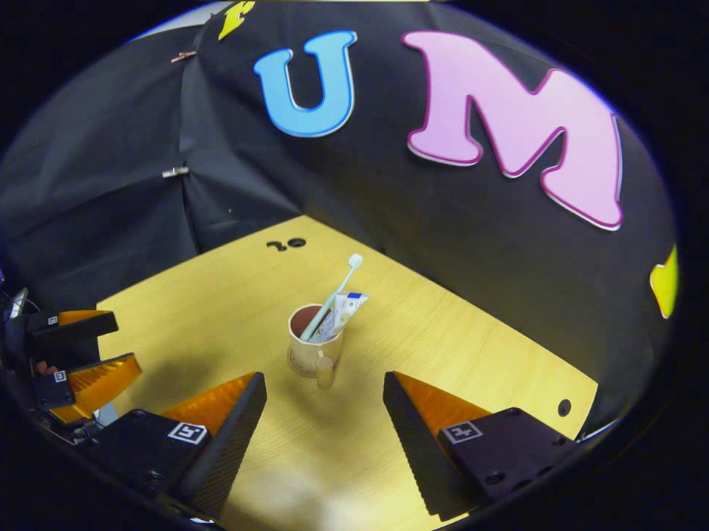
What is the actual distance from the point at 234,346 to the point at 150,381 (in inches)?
8.21

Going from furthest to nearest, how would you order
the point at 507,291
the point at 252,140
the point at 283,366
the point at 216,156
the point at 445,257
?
the point at 216,156 > the point at 252,140 > the point at 445,257 > the point at 507,291 > the point at 283,366

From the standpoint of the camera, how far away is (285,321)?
0.45 metres

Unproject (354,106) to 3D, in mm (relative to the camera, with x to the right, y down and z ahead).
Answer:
(12, -340, 355)

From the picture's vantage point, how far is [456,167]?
0.34 metres

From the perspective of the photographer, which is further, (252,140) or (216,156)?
(216,156)

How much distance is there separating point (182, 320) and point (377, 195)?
538 mm

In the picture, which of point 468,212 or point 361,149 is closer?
point 468,212

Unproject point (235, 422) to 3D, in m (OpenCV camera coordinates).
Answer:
(-0.050, 0.080, 0.073)

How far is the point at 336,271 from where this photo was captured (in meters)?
0.59

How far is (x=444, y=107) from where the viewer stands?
0.27 meters

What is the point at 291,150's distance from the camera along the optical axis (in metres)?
0.56

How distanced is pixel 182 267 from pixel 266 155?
0.47m

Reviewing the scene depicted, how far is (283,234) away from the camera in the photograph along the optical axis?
73.2 centimetres

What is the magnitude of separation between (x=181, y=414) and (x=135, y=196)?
105.0 cm

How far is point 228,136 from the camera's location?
0.66 m

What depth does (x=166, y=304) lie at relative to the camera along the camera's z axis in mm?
448
